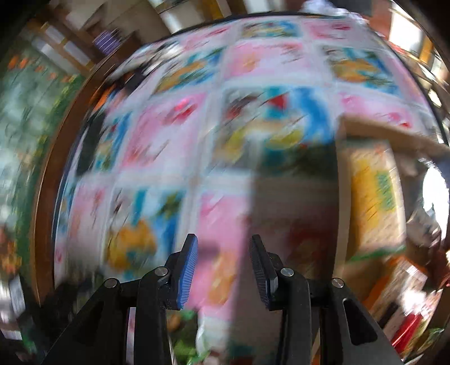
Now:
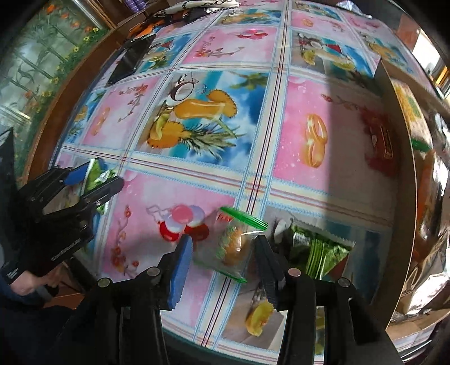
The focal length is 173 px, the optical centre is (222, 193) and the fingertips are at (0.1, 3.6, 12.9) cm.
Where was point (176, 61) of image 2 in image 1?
[117, 163]
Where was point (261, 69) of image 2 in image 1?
[178, 184]
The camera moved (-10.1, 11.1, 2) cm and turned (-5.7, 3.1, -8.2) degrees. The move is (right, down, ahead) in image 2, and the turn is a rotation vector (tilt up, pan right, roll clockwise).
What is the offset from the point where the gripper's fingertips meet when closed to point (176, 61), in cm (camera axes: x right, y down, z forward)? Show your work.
In image 1: (117, 163)
Lens distortion: too large to triangulate
Depth ≈ 20.0 cm
Right of the camera ≈ -7.0 cm
Down from the camera ≈ -20.3 cm
From the fingertips = (right, down, depth) − fingertips = (-7.0, -20.3, 20.0) − (0.1, 3.6, 12.9) = (-7.1, -23.9, 7.1) cm
If I closed now, would that point be between the fingertips? no
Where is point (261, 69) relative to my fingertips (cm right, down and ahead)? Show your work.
In image 1: (178, 184)
Lens distortion: too large to triangulate
Depth ≈ 15.9 cm
Right of the camera ≈ 4.5 cm
Down from the camera ≈ -14.5 cm
From the fingertips = (right, down, depth) − fingertips = (4.5, -14.5, 15.9) − (0.1, 3.6, 12.9) = (4.4, -18.1, 3.0) cm
If I closed now, would that point be between the fingertips? no
